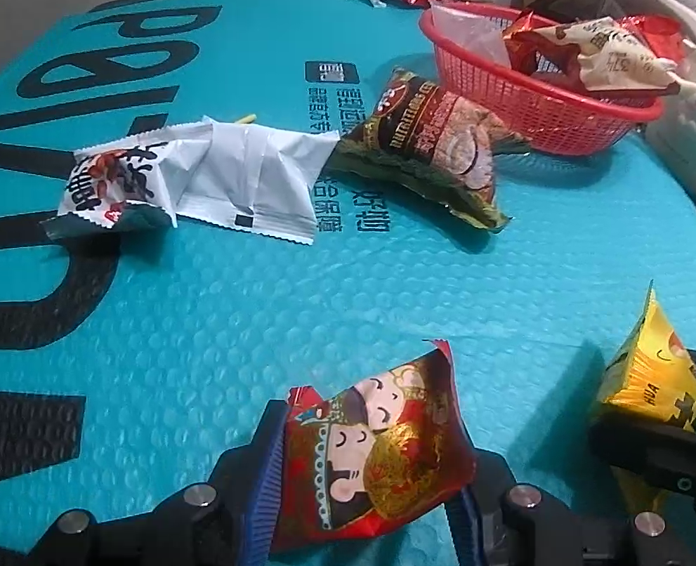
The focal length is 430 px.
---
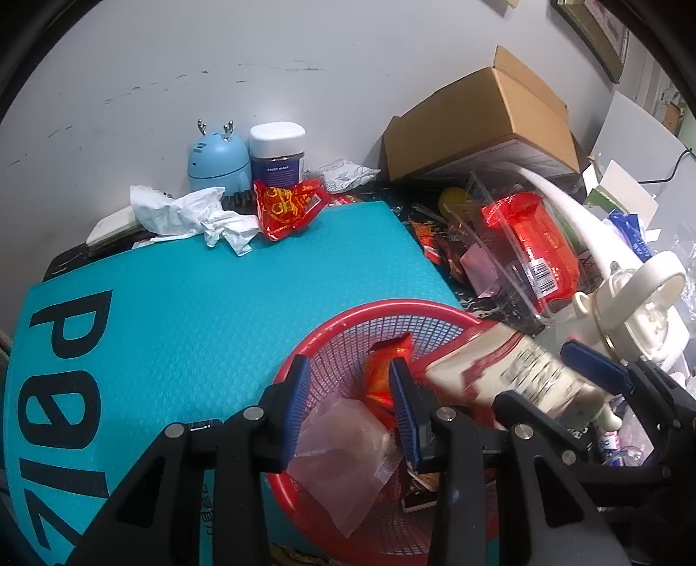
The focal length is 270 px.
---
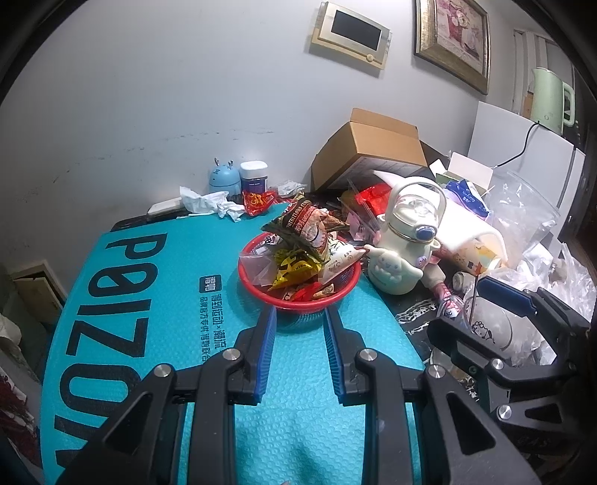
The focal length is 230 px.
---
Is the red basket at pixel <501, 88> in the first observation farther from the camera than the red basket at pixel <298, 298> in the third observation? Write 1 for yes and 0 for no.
0

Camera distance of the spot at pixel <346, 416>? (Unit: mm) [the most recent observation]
210 mm

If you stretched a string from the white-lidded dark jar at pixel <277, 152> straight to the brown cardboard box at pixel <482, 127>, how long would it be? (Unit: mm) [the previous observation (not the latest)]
236 mm

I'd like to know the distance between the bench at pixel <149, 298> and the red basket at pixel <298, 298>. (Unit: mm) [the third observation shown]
254 mm

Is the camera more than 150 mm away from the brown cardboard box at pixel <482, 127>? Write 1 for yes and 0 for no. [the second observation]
1

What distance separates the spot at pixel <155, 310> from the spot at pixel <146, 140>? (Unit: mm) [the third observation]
435 mm

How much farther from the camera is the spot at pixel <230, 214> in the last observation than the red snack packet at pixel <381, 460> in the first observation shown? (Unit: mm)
412 mm

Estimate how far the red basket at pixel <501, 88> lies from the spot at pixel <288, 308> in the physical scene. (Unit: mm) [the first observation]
166 mm

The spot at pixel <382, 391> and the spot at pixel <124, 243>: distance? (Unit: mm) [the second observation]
356 mm

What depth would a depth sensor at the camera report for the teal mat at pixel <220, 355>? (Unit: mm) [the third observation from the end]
150 mm

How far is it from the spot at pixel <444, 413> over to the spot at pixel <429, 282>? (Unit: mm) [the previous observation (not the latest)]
211 mm

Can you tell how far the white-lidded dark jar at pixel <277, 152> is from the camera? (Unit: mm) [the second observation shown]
281 mm

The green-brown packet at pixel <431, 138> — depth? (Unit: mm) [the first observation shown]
183 mm

